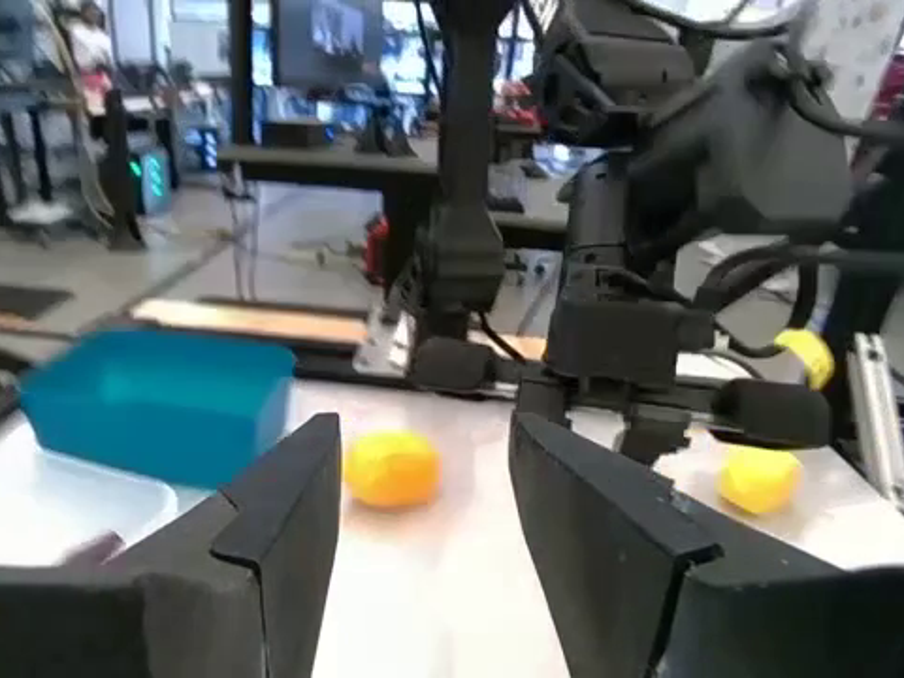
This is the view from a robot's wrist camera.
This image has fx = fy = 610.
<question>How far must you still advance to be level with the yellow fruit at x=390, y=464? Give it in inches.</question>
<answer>10.8 in</answer>
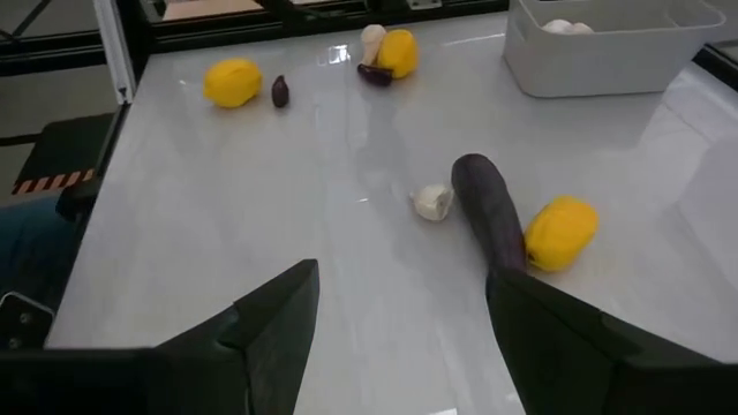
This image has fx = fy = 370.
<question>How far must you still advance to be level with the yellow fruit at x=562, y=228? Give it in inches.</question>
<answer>6.2 in</answer>
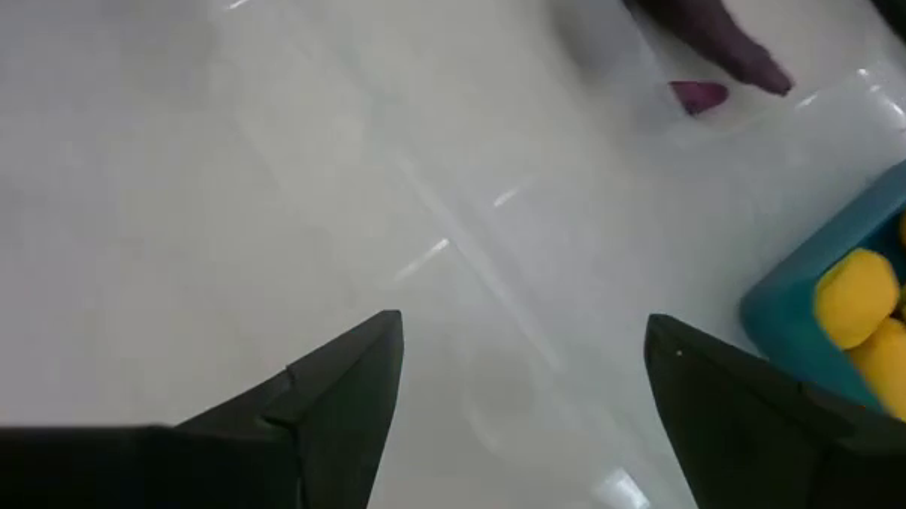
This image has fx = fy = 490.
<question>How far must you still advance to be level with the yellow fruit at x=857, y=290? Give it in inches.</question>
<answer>4.4 in</answer>
